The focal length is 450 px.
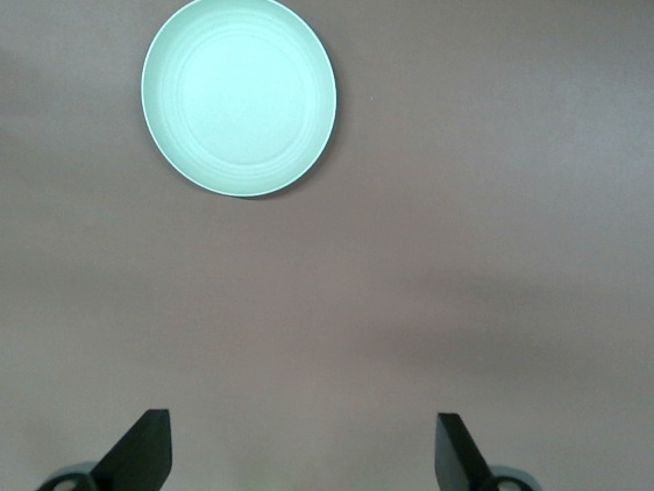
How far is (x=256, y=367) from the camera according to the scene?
62.7 centimetres

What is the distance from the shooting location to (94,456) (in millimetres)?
662

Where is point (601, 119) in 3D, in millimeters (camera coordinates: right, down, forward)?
(339, -156, 549)

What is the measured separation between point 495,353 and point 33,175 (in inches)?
25.65

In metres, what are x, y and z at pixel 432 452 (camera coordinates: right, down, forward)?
(0.155, 0.305, 0.649)

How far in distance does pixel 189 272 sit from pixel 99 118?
0.219 m

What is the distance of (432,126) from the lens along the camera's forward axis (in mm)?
554

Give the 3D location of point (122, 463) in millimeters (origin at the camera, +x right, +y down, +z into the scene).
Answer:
(-53, 57, 117)

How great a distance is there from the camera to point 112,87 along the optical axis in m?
0.551

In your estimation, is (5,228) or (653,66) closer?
(653,66)

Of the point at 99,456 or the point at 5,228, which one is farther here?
the point at 99,456

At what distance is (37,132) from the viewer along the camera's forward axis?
563 millimetres

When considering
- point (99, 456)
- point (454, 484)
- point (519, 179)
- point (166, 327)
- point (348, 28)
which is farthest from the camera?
point (99, 456)

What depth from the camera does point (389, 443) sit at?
650mm

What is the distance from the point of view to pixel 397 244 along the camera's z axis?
58.7 centimetres

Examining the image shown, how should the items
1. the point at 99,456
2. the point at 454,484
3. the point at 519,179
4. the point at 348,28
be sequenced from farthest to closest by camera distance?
the point at 99,456 → the point at 519,179 → the point at 348,28 → the point at 454,484

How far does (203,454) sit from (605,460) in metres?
0.601

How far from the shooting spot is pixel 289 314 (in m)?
0.610

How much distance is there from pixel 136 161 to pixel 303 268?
0.814ft

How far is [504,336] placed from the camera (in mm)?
611

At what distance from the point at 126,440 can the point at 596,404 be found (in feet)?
2.281

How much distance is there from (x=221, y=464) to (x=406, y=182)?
0.491 meters

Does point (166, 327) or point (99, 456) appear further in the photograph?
point (99, 456)
